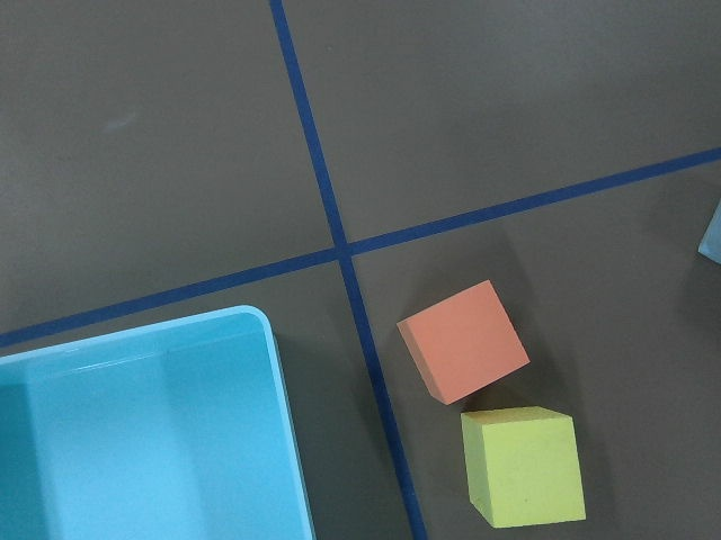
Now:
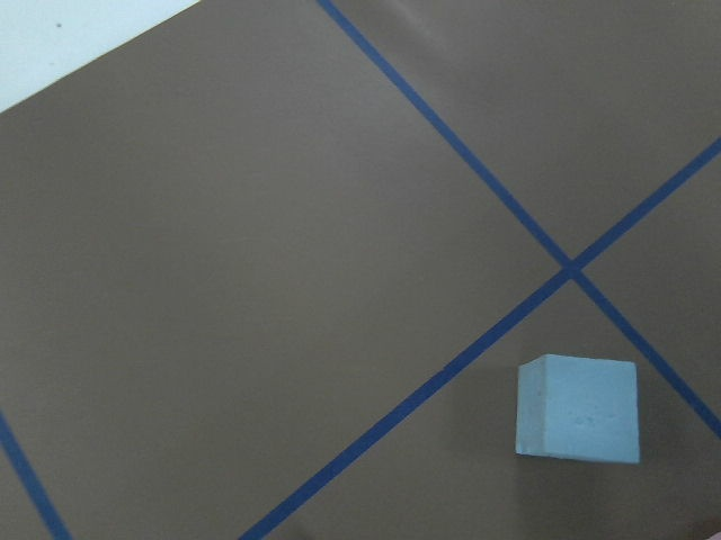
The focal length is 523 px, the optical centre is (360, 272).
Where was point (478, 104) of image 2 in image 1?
out of view
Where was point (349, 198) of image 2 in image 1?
out of view
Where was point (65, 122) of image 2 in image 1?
out of view
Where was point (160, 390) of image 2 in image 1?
[427, 80]
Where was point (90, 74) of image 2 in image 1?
out of view
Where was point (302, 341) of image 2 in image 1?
[555, 91]
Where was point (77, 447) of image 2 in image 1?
[348, 95]
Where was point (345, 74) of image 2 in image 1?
out of view
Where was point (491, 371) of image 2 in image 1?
[702, 183]
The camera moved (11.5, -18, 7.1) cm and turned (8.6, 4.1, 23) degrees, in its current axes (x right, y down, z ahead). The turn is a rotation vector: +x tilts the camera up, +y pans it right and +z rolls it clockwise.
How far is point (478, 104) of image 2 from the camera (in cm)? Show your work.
Match in image 1: out of view, so can't triangulate
Estimated depth ≈ 45.2 cm
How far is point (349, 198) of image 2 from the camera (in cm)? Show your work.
Match in image 1: out of view, so can't triangulate
Estimated depth ≈ 42.2 cm
